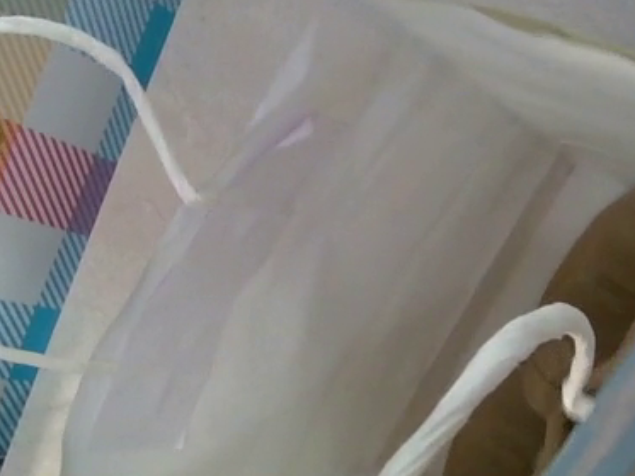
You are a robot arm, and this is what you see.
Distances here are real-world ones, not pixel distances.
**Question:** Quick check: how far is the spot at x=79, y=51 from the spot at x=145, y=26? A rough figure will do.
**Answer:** 3 in.

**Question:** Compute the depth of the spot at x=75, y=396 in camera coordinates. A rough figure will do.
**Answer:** 24 in.

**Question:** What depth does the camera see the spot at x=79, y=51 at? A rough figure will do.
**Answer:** 26 in.

